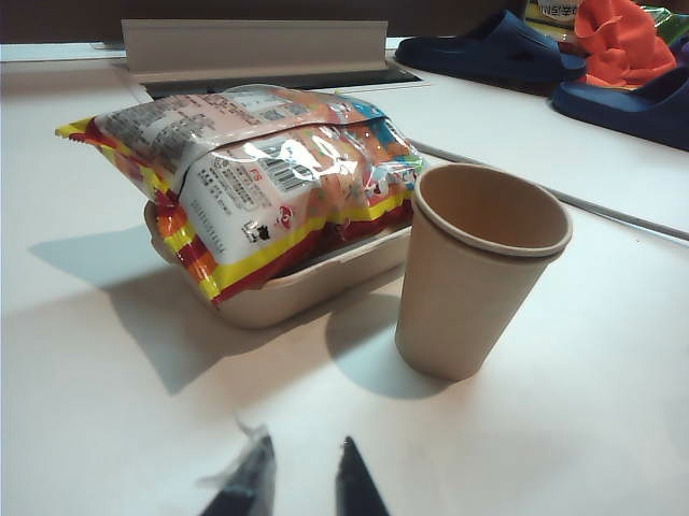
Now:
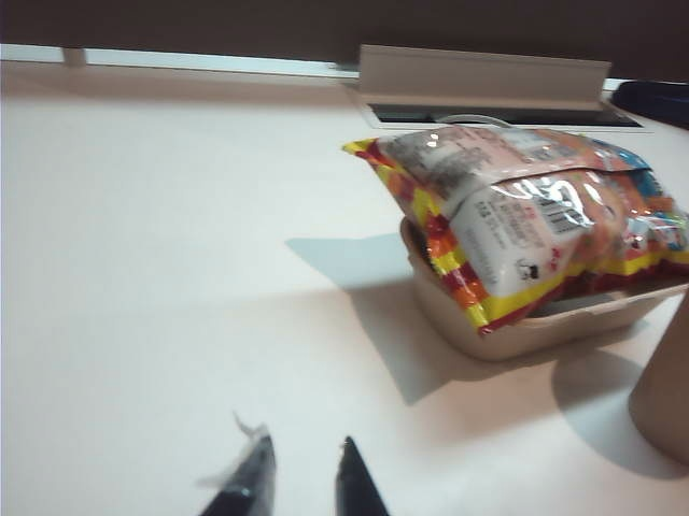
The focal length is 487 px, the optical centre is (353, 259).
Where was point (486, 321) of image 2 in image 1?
[217, 292]
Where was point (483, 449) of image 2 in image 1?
[254, 418]
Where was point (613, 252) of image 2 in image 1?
[352, 200]
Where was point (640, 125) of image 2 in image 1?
[420, 79]
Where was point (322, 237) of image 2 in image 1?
[77, 235]
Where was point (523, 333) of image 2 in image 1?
[281, 295]
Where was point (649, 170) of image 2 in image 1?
[386, 118]
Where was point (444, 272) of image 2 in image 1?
[176, 249]
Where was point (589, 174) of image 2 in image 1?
[322, 129]
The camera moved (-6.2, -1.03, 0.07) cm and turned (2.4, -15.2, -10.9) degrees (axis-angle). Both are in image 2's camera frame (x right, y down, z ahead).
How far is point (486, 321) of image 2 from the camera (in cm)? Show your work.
Same point in image 1: (217, 292)
Lens distortion: small
With the camera's turn undone = (217, 292) rotated by (-2.4, 15.2, 10.9) degrees = (343, 298)
Shift in x = 343 - 486 = -143 px
Pixels from centre = 343 - 353 = -10 px
Depth = (focal length · move right - pixels from centre · move ahead) / shift = (487 · (-6.2) - (-10) · 0.07) / (-143) = (-3019.4 - (-0.7)) / (-143) = -3018.7 / (-143) = 21.1 cm
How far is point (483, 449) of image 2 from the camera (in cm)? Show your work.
Same point in image 1: (254, 418)
Lens distortion: small
With the camera's turn undone = (254, 418) rotated by (-2.4, 15.2, 10.9) degrees = (354, 427)
Shift in x = 354 - 483 = -129 px
Pixels from centre = 354 - 353 = 1 px
Depth = (focal length · move right - pixels from centre · move ahead) / shift = (487 · (-6.2) - 1 · 0.07) / (-129) = (-3019.4 - 0.07) / (-129) = -3019.47 / (-129) = 23.4 cm
